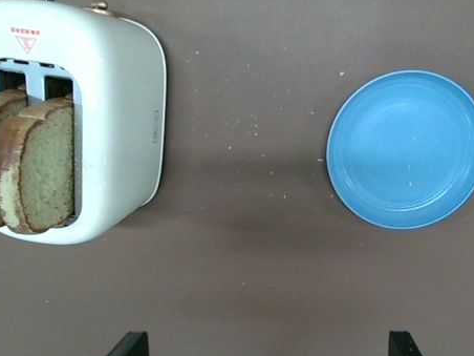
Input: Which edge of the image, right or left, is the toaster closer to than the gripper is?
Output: left
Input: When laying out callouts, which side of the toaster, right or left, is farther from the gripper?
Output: left
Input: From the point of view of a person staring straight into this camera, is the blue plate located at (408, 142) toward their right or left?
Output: left
